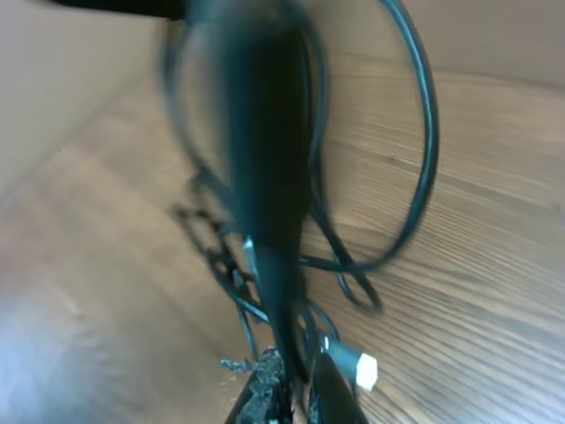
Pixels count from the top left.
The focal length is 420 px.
The surface at column 553, row 346 closer than 9.3 inches to the lens? Return a boolean.
Answer: False
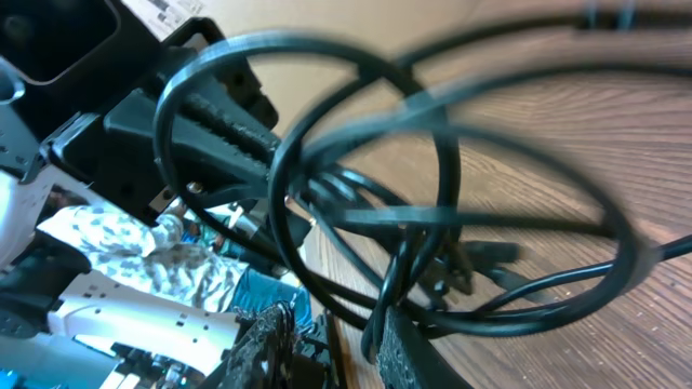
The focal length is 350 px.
The surface at column 214, row 330 closer than 30 inches to the lens? Return a boolean.
Answer: True
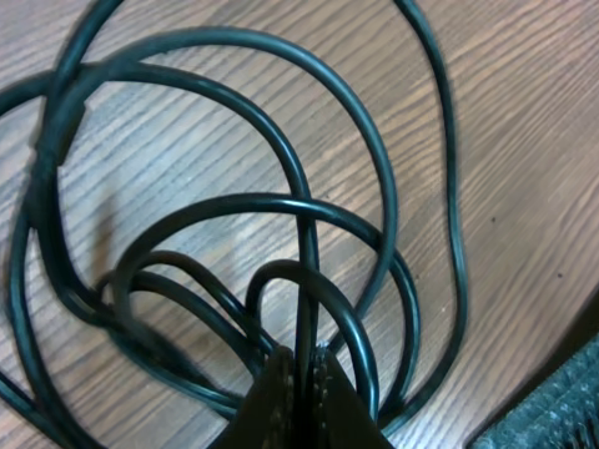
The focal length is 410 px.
The surface at column 559, row 26 closer than 30 inches to the lens? Return a boolean.
Answer: True
